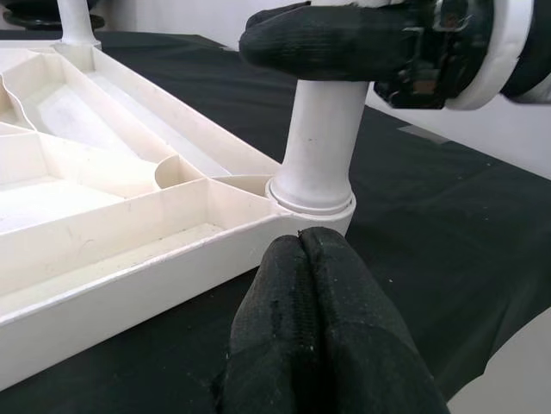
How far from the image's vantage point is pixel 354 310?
61 mm

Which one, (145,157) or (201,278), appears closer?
(201,278)

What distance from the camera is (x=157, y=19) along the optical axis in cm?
93.8

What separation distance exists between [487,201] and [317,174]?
21.9 centimetres

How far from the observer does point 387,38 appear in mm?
144

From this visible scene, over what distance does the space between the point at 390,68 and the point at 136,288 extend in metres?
0.150

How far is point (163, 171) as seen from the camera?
9.47 inches

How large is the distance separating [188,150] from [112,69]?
0.224 m

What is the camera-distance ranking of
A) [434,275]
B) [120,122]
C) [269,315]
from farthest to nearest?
[120,122] > [434,275] > [269,315]

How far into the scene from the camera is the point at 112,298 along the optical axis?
155 mm

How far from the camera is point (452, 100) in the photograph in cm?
16.7

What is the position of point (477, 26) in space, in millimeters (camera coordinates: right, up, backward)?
(81, 72, -140)

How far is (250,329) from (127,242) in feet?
0.550

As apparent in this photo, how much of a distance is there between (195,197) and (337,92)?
110 millimetres

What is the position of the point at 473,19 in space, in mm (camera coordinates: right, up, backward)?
(79, 75, -139)

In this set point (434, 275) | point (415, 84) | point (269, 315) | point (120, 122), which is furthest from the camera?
point (120, 122)

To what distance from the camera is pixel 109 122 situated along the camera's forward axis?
1.135ft

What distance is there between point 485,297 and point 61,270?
262 mm

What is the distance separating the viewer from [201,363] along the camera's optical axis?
163 millimetres

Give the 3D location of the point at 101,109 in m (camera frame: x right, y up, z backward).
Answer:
(-0.181, 0.101, -0.361)

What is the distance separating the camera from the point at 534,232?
29.9 cm

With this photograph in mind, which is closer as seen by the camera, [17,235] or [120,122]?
[17,235]

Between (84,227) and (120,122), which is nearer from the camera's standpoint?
(84,227)
